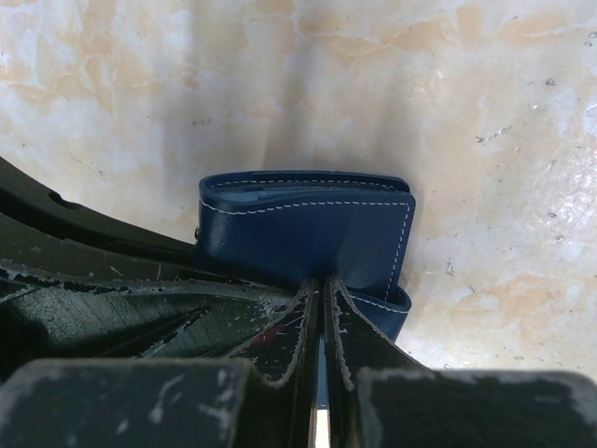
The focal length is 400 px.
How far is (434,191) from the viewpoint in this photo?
0.466 feet

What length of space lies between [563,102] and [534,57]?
0.02 m

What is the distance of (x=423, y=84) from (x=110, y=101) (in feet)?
0.43

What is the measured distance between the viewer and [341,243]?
140 mm

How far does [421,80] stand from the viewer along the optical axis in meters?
0.13

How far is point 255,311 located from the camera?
139 millimetres

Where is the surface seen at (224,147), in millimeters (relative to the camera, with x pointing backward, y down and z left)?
(-166, -31, 30)

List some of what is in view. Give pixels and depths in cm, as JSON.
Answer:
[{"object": "holder", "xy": [305, 229], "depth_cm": 13.3}]

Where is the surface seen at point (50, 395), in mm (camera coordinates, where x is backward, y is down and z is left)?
(-33, 14, 20)

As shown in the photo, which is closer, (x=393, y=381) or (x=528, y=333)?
(x=393, y=381)

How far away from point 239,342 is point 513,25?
0.442 feet

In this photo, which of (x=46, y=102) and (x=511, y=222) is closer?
(x=511, y=222)

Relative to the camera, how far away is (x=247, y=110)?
6.18 inches

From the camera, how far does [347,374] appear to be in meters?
0.06

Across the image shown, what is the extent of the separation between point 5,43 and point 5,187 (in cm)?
11.9

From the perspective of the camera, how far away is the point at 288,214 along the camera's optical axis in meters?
0.13

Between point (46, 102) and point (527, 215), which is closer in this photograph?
point (527, 215)

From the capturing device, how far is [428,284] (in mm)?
156
